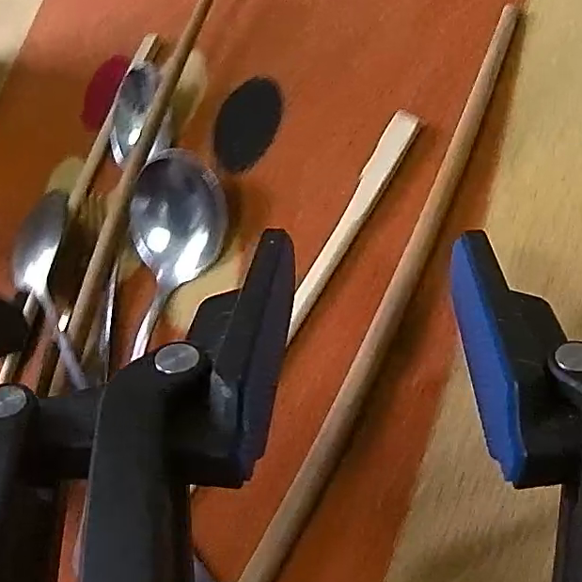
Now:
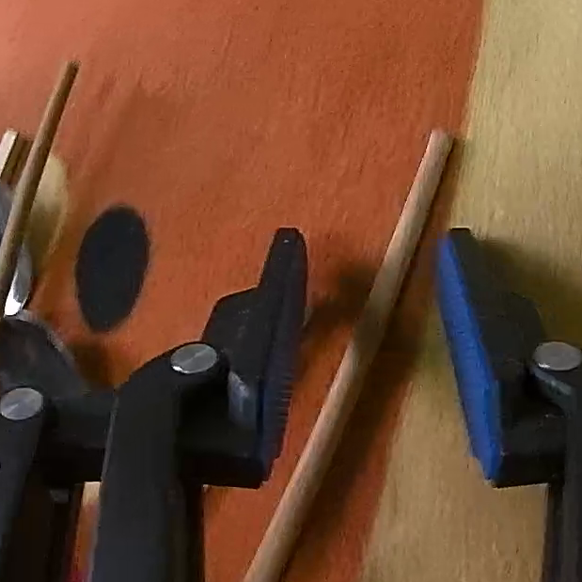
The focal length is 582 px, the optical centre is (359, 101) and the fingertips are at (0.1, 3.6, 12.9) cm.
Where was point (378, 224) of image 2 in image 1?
[463, 76]
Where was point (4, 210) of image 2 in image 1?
[153, 86]
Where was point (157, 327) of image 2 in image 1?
[286, 164]
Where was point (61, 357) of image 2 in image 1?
[208, 189]
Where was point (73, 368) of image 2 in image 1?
[219, 199]
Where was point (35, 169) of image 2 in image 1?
[183, 52]
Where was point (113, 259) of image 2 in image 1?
[249, 117]
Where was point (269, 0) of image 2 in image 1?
out of view
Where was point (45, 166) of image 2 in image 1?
[190, 54]
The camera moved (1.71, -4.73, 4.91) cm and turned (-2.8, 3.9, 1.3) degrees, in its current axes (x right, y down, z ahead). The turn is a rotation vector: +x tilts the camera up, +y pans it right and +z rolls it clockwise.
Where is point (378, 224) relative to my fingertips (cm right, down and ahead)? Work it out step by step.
Match in image 1: (463, 76)
Lens distortion: small
With the camera's turn undone = (463, 76) rotated by (2.8, -3.9, -1.3) degrees = (422, 46)
Parallax in y = 46 − 224 = -178 px
Pixels from centre = 46 − 101 = -55 px
Depth = (focal length × move down − pixels from centre × move ahead) ÷ parallax = (582 × (-4.73) − (-55) × 4.91) ÷ (-178) = (-2752.86 − (-270.05)) ÷ (-178) = -2482.81 ÷ (-178) = 13.9 cm
Right of the camera = (x − centre x) × depth ÷ focal length = (378 − 359) × 13.9 ÷ 582 = 0.5 cm
Down from the camera = (y − centre y) × depth ÷ focal length = (224 − 101) × 13.9 ÷ 582 = 2.9 cm
From the fingertips = (right, down, depth) − fingertips = (0.5, 2.9, 13.9) − (0.1, 3.6, 12.9) = (0.4, -0.7, 1.0) cm
Would the fingertips close on that exact spot? maybe
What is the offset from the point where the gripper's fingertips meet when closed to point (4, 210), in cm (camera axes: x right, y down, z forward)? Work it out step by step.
Match in image 1: (153, 86)
Lens distortion: too large to triangulate
Depth by eye ≈ 15.4 cm
Right of the camera ≈ -11.0 cm
Down from the camera ≈ 3.4 cm
From the fingertips = (right, down, depth) − fingertips = (-11.0, 3.4, 15.4) − (0.1, 3.6, 12.9) = (-11.1, -0.2, 2.5) cm
Would the fingertips close on that exact spot? no
